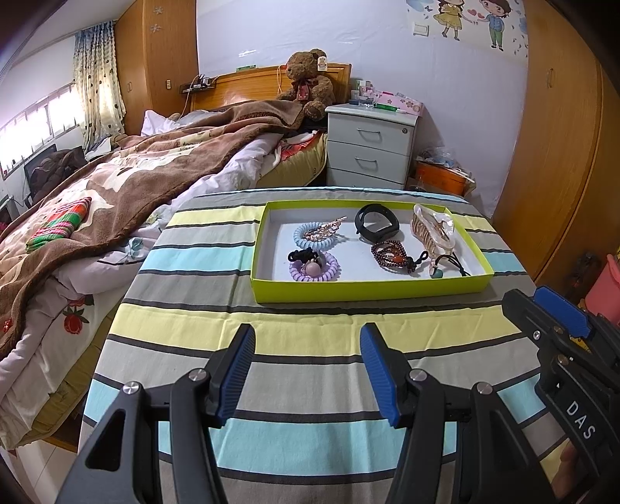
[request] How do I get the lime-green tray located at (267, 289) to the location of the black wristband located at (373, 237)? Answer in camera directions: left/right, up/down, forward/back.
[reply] 0.120 m right, 0.059 m up, 0.070 m forward
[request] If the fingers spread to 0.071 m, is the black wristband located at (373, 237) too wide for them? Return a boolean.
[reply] False
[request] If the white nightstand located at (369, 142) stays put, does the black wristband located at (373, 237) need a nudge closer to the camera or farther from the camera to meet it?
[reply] Farther
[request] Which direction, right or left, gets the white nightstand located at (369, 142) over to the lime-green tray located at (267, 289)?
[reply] Left
